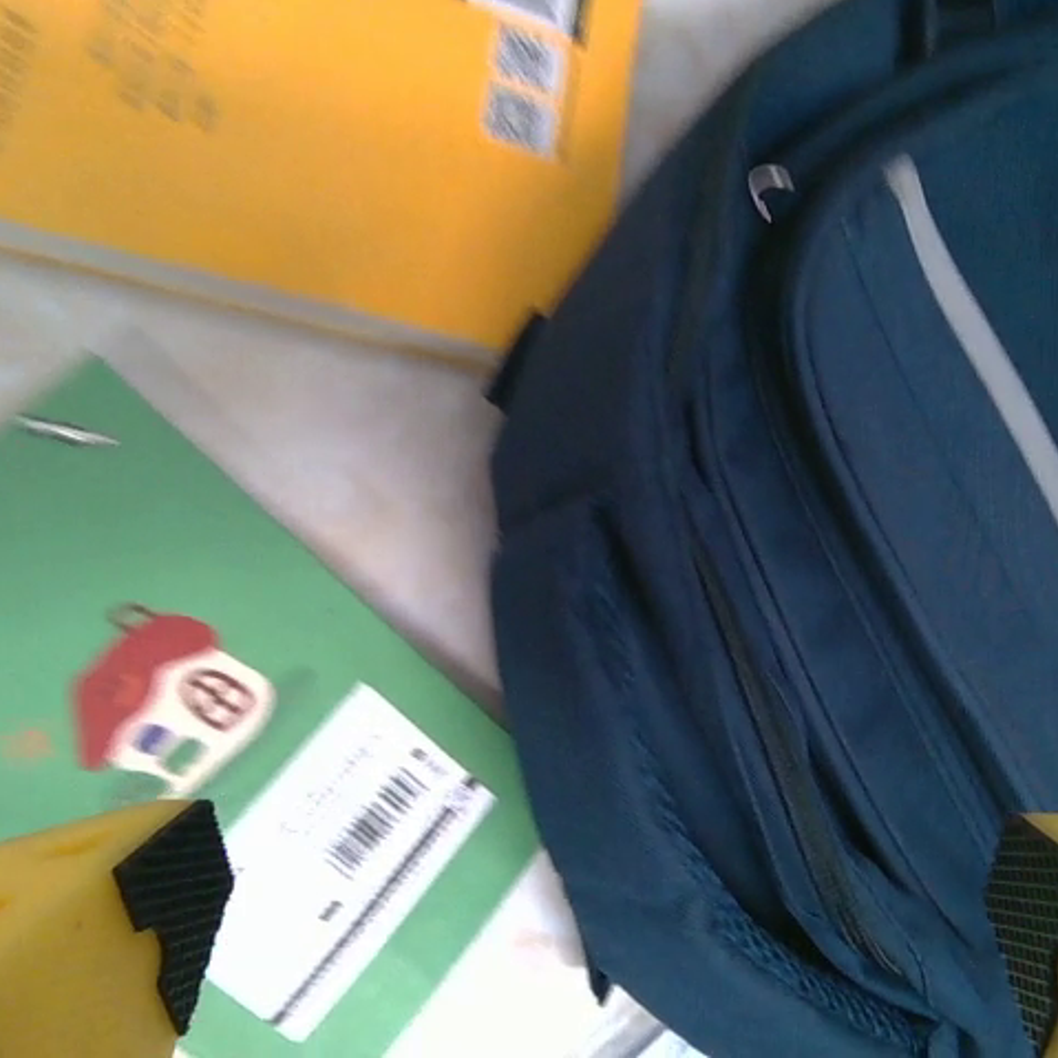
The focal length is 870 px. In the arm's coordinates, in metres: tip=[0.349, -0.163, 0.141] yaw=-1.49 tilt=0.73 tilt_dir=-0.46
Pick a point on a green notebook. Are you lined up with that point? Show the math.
Green notebook: at (109, 639)
Spot straight below the gripper: (399, 754)
Error right in the image ≈ -0.060 m
Error up in the image ≈ 0.025 m
Image right, in the arm's axes = (cos(yaw), sin(yaw)) = (cos(-1.49), sin(-1.49)) = (0.081, -0.997)
Image up, in the arm's axes = (-sin(yaw), cos(yaw)) = (0.997, 0.081)
Move = error right × image right + error up × image up = -0.060 × (0.081, -0.997) + 0.025 × (0.997, 0.081) = (0.020, 0.062) m
Goal = tip + move = (0.349, -0.163) + (0.020, 0.062) = (0.369, -0.101) m
Distance to move = √(0.020² + 0.062²) = 0.065 m
Lined up (within 0.02 m)? 0.065 ≥ 0.02, so no
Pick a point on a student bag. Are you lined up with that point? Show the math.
Student bag: at (948, 484)
Spot straight below the gripper: (399, 754)
Error right in the image ≈ 0.121 m
Error up in the image ≈ 0.064 m
Image right, in the arm's axes = (cos(yaw), sin(yaw)) = (cos(-1.49), sin(-1.49)) = (0.081, -0.997)
Image up, in the arm's axes = (-sin(yaw), cos(yaw)) = (0.997, 0.081)
Move = error right × image right + error up × image up = 0.121 × (0.081, -0.997) + 0.064 × (0.997, 0.081) = (0.074, -0.115) m
Goal = tip + move = (0.349, -0.163) + (0.074, -0.115) = (0.423, -0.278) m
Distance to move = √(0.074² + (-0.115)²) = 0.137 m
Lined up (within 0.02 m)? 0.137 ≥ 0.02, so no
